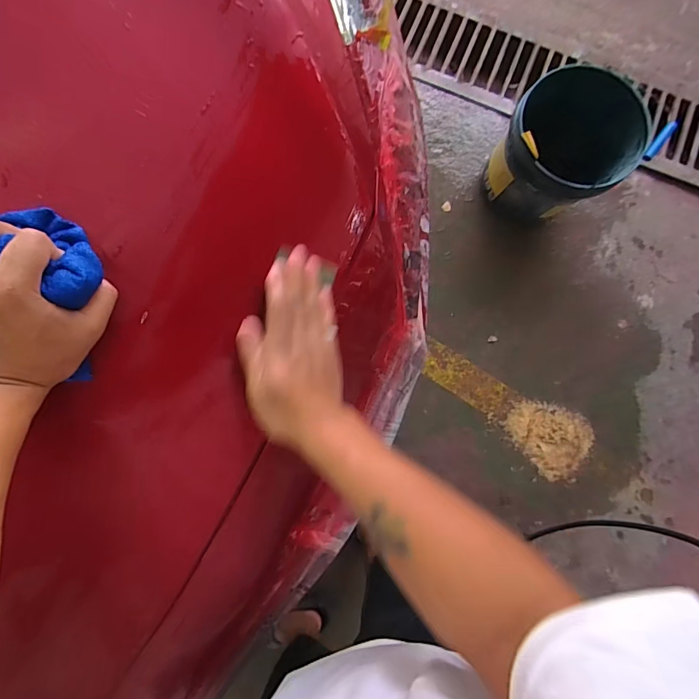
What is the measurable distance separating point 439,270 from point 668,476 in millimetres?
933

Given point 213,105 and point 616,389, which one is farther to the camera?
point 616,389

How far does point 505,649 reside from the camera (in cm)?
30.1

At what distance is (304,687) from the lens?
428 millimetres

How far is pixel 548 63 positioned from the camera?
1454 mm

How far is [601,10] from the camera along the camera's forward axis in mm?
1524

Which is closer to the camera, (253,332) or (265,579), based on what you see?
(253,332)

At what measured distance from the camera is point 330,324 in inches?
17.63

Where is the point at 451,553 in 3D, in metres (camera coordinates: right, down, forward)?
(0.078, 0.155, 0.328)

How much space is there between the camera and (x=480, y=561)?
0.321m

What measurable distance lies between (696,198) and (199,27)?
1790mm

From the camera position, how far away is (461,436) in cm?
130.4

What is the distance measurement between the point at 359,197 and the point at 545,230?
1076 millimetres

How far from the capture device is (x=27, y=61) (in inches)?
13.06

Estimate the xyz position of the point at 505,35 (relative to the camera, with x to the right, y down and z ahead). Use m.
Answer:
(0.551, -1.116, 1.462)

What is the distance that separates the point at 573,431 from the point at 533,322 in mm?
353

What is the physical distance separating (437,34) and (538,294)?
38.87 inches

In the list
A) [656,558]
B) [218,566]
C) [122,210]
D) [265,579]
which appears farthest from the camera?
[656,558]

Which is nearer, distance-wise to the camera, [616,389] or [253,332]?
[253,332]

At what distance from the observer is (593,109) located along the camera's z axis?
114.3 cm

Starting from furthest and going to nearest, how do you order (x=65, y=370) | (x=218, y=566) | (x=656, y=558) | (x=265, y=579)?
(x=656, y=558)
(x=265, y=579)
(x=218, y=566)
(x=65, y=370)

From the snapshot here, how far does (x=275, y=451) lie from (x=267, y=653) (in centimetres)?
97.4

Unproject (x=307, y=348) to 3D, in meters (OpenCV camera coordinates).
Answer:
(-0.042, -0.001, 0.412)
